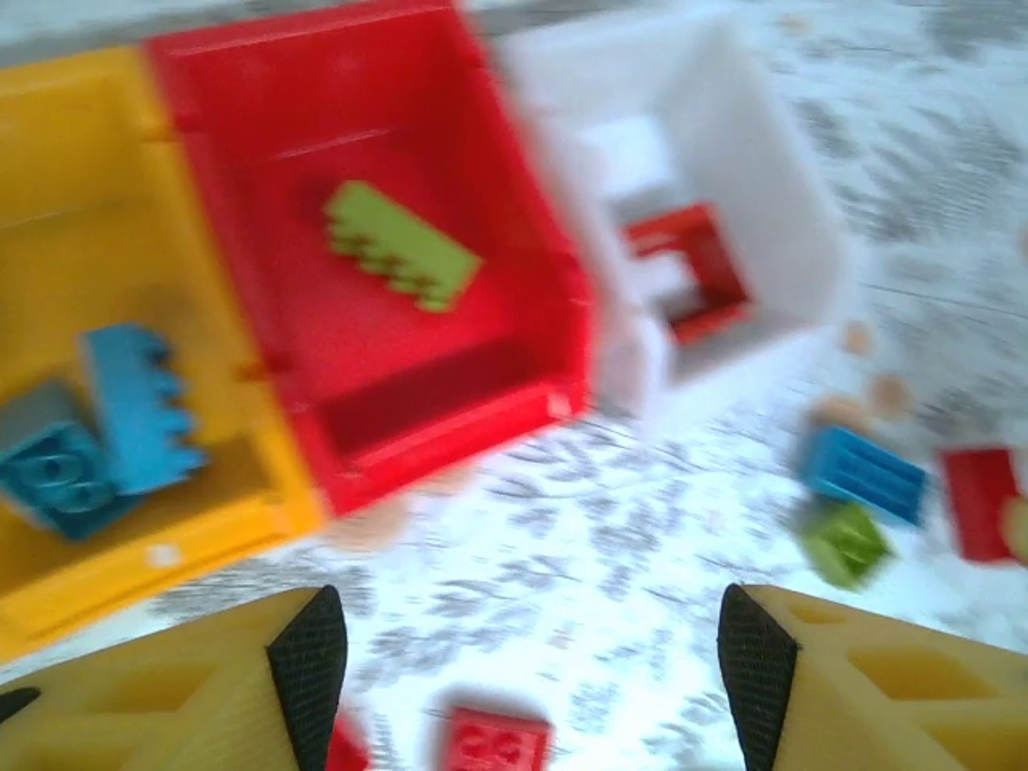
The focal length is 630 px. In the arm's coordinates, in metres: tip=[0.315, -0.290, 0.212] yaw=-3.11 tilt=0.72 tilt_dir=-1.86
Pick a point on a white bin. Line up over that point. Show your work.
White bin: pixel (773, 177)
Going straight down, the gripper lands at: (411, 560)
Offset right in the picture ≈ 0.158 m
Offset up in the picture ≈ 0.172 m
Picture right, in the arm's axes = (cos(yaw), sin(yaw)) = (cos(-3.11), sin(-3.11)) = (-1.000, -0.032)
Picture up, in the arm's axes = (-sin(yaw), cos(yaw)) = (0.032, -1.000)
Move = offset right × picture right + offset up × picture up = 0.158 × (-1.000, -0.032) + 0.172 × (0.032, -1.000) = (-0.152, -0.177) m
Target = tip + move = (0.315, -0.290) + (-0.152, -0.177) = (0.163, -0.467) m
Distance to move = √((-0.152)² + (-0.177)²) = 0.233 m
Lined up before moving (within 0.02 m)? 0.233 ≥ 0.02, so no
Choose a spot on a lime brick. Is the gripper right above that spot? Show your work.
Lime brick: pixel (402, 243)
Going straight down, the gripper lands at: (411, 560)
Offset right in the picture ≈ -0.011 m
Offset up in the picture ≈ 0.133 m
Picture right, in the arm's axes = (cos(yaw), sin(yaw)) = (cos(-3.11), sin(-3.11)) = (-1.000, -0.032)
Picture up, in the arm's axes = (-sin(yaw), cos(yaw)) = (0.032, -1.000)
Move = offset right × picture right + offset up × picture up = -0.011 × (-1.000, -0.032) + 0.133 × (0.032, -1.000) = (0.015, -0.133) m
Target = tip + move = (0.315, -0.290) + (0.015, -0.133) = (0.330, -0.423) m
Distance to move = √(0.015² + (-0.133)²) = 0.134 m
Lined up (within 0.02 m)? 0.134 ≥ 0.02, so no
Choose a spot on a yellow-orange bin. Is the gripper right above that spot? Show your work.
Yellow-orange bin: pixel (97, 241)
Going straight down, the gripper lands at: (411, 560)
Offset right in the picture ≈ -0.140 m
Offset up in the picture ≈ 0.136 m
Picture right, in the arm's axes = (cos(yaw), sin(yaw)) = (cos(-3.11), sin(-3.11)) = (-1.000, -0.032)
Picture up, in the arm's axes = (-sin(yaw), cos(yaw)) = (0.032, -1.000)
Move = offset right × picture right + offset up × picture up = -0.140 × (-1.000, -0.032) + 0.136 × (0.032, -1.000) = (0.144, -0.132) m
Target = tip + move = (0.315, -0.290) + (0.144, -0.132) = (0.459, -0.422) m
Distance to move = √(0.144² + (-0.132)²) = 0.195 m
Lined up (within 0.02 m)? 0.195 ≥ 0.02, so no
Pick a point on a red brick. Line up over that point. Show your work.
Red brick: pixel (689, 265)
Going straight down, the gripper lands at: (411, 560)
Offset right in the picture ≈ 0.143 m
Offset up in the picture ≈ 0.150 m
Picture right, in the arm's axes = (cos(yaw), sin(yaw)) = (cos(-3.11), sin(-3.11)) = (-1.000, -0.032)
Picture up, in the arm's axes = (-sin(yaw), cos(yaw)) = (0.032, -1.000)
Move = offset right × picture right + offset up × picture up = 0.143 × (-1.000, -0.032) + 0.150 × (0.032, -1.000) = (-0.138, -0.155) m
Target = tip + move = (0.315, -0.290) + (-0.138, -0.155) = (0.177, -0.445) m
Distance to move = √((-0.138)² + (-0.155)²) = 0.208 m
Lined up before moving (within 0.02 m)? 0.208 ≥ 0.02, so no
